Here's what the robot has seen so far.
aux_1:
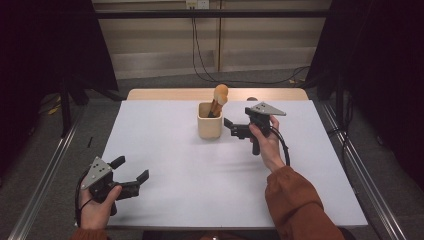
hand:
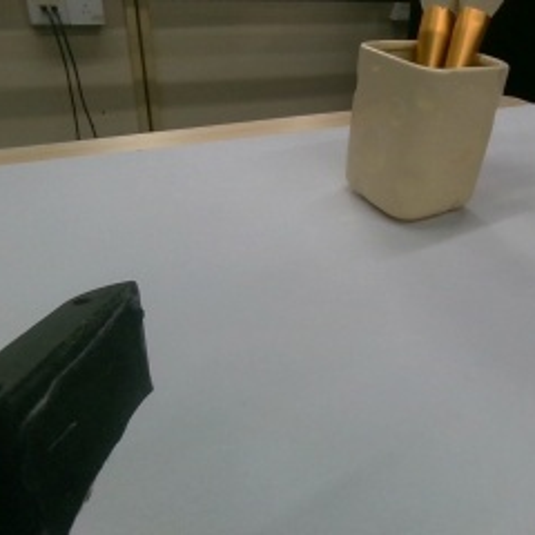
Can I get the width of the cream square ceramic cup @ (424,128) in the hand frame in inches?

approx. 4 inches

